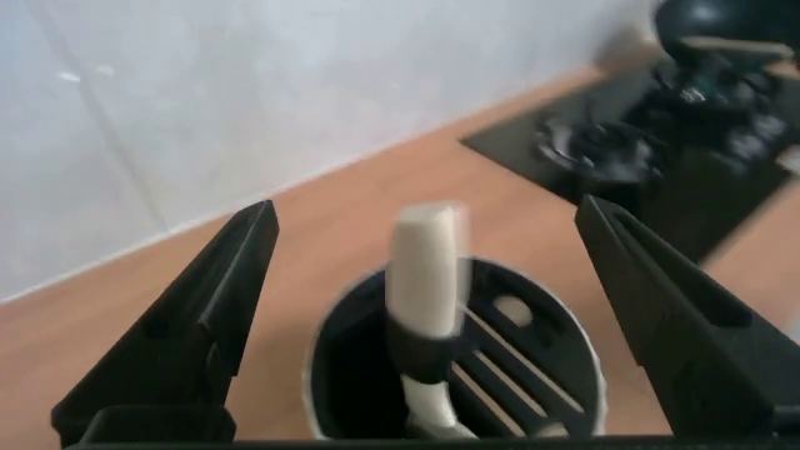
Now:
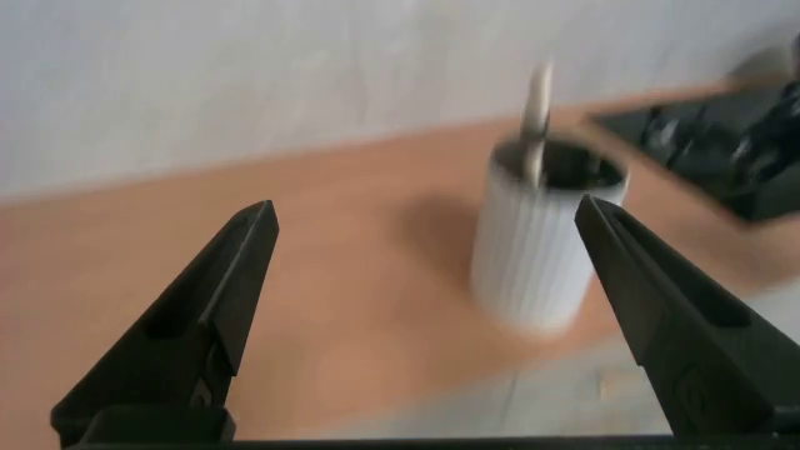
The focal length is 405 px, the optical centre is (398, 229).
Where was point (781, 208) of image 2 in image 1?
[709, 219]
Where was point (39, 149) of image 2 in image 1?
out of view
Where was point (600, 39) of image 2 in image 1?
[459, 43]
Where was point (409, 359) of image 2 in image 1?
out of view
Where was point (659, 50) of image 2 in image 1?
[525, 45]
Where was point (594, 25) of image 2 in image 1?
[447, 28]
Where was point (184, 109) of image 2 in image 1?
out of view
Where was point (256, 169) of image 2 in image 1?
out of view
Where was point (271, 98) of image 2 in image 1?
out of view
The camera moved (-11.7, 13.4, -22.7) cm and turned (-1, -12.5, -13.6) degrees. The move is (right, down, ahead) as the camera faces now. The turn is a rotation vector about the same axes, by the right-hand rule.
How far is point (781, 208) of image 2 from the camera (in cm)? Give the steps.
Match in image 1: (709, 219)
Lens distortion: too large to triangulate
Depth by eye ≈ 69.2 cm
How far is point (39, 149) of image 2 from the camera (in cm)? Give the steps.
Match in image 1: out of view, so can't triangulate
Depth by eye ≈ 69.8 cm
